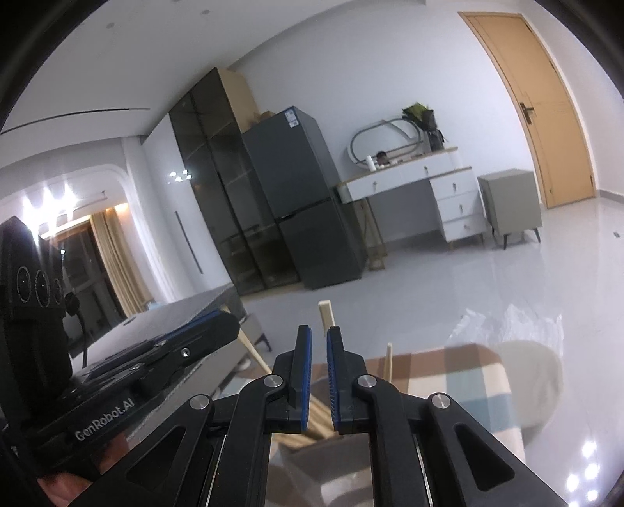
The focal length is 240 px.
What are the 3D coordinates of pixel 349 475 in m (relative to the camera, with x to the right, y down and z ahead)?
(0.031, 0.202, 0.171)

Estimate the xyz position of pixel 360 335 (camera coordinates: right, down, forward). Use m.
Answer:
(0.209, 0.319, 1.152)

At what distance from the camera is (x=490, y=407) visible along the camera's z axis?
23.2 centimetres

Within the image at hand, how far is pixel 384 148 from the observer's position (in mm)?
1767

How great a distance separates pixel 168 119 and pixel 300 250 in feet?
6.840

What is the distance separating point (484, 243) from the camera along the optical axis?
4.796 ft

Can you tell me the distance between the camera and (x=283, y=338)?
139.8 centimetres

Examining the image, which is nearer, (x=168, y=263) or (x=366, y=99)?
(x=366, y=99)

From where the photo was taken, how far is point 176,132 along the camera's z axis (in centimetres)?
186.3

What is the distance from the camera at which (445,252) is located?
1.611m

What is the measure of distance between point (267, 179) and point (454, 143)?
5.125 ft

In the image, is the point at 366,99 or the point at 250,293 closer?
the point at 366,99

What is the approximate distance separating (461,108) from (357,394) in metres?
2.266

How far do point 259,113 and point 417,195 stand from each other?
170.4 centimetres

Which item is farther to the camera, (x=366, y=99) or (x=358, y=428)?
(x=366, y=99)

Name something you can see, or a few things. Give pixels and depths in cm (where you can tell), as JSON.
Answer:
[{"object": "holder", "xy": [335, 460], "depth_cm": 16.9}, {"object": "flat wooden stick", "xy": [327, 314]}]

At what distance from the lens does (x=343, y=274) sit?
1.849 m

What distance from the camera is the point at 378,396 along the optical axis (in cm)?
7.3
